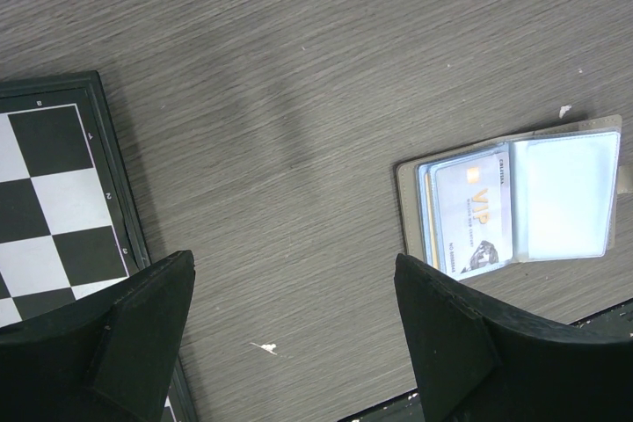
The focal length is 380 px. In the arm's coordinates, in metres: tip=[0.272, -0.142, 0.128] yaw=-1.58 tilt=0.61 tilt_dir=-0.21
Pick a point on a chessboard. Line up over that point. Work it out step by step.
Chessboard: pixel (37, 239)
Going straight down, the gripper lands at: (270, 193)
Offset right in the image ≈ -0.141 m
Offset up in the image ≈ -0.019 m
Image right, in the arm's axes = (cos(yaw), sin(yaw)) = (cos(-1.58), sin(-1.58)) = (-0.009, -1.000)
Image up, in the arm's axes = (-sin(yaw), cos(yaw)) = (1.000, -0.009)
Move = offset right * image right + offset up * image up = -0.141 * (-0.009, -1.000) + (-0.019) * (1.000, -0.009) = (-0.018, 0.141) m
Goal = tip + move = (0.272, -0.142) + (-0.018, 0.141) = (0.254, -0.001) m
Distance to move = sqrt((-0.018)^2 + 0.141^2) = 0.142 m
Lined up already (within 0.02 m)? 0.142 >= 0.02, so no
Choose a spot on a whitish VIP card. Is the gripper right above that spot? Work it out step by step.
Whitish VIP card: pixel (471, 182)
Going straight down, the gripper lands at: (270, 193)
Offset right in the image ≈ 0.140 m
Offset up in the image ≈ 0.006 m
Image right, in the arm's axes = (cos(yaw), sin(yaw)) = (cos(-1.58), sin(-1.58)) = (-0.009, -1.000)
Image up, in the arm's axes = (-sin(yaw), cos(yaw)) = (1.000, -0.009)
Move = offset right * image right + offset up * image up = 0.140 * (-0.009, -1.000) + 0.006 * (1.000, -0.009) = (0.005, -0.140) m
Goal = tip + move = (0.272, -0.142) + (0.005, -0.140) = (0.277, -0.282) m
Distance to move = sqrt(0.005^2 + (-0.140)^2) = 0.140 m
Lined up (within 0.02 m)? 0.140 >= 0.02, so no
